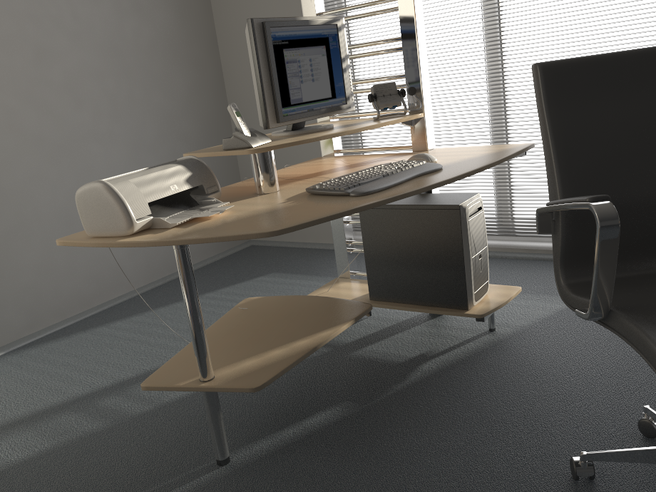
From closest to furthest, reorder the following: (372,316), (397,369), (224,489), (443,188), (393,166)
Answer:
(224,489), (393,166), (397,369), (372,316), (443,188)

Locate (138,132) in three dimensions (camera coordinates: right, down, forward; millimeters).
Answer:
(-1112, -664, 3693)

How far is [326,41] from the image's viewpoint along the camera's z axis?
7.92ft

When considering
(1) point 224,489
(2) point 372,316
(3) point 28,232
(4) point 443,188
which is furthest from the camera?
(4) point 443,188

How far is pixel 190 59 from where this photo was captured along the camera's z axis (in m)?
4.00

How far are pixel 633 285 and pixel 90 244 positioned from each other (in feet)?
4.65

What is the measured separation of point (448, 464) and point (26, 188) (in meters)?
2.47

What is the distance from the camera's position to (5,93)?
3038 mm

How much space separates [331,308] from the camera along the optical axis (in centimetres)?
228

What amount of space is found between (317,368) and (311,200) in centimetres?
83

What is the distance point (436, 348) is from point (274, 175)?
956 mm

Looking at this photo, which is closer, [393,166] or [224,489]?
[224,489]

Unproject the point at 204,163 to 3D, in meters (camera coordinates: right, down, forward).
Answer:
(-0.41, -0.27, 2.06)

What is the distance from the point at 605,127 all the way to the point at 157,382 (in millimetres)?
1411

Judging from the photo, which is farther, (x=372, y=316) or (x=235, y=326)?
(x=372, y=316)

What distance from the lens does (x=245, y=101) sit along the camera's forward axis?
4.20 m

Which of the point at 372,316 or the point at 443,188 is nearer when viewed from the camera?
the point at 372,316

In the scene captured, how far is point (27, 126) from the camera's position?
3137 mm

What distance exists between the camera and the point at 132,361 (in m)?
2.76

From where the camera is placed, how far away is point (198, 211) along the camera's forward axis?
6.33 ft

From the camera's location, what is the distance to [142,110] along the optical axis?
3.71m

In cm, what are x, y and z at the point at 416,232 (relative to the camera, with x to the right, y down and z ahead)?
(35, -5, 249)

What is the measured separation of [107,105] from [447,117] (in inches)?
75.8
